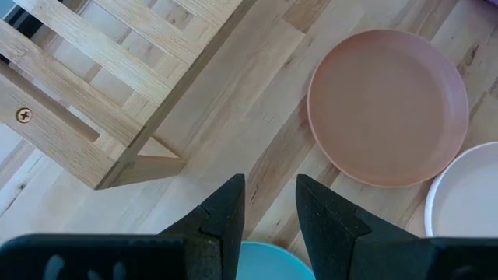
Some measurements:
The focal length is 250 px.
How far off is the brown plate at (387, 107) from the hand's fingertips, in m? The gap is 0.264m.
